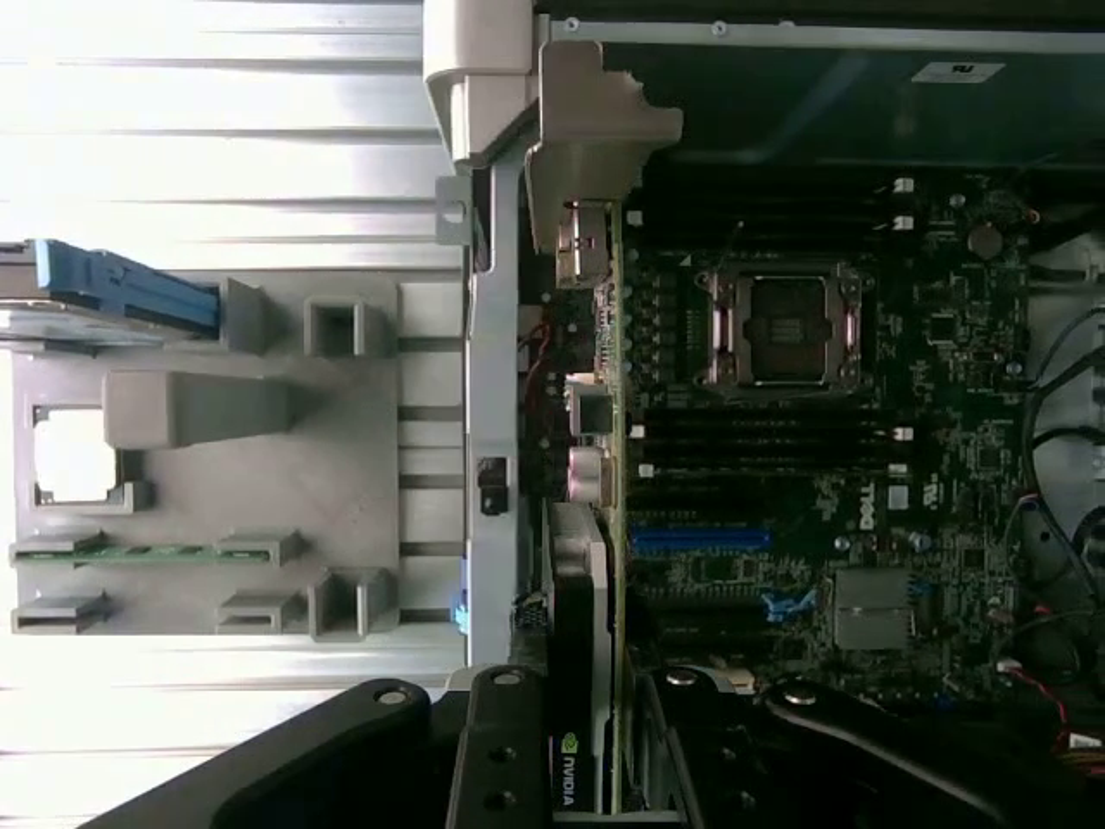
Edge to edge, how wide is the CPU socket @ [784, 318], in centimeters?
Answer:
roughly 8.4 cm
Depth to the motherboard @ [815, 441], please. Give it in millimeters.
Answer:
roughly 381 mm
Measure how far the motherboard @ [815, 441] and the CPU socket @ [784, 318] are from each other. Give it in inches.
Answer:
roughly 2.8 in
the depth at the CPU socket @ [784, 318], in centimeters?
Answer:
roughly 37.8 cm
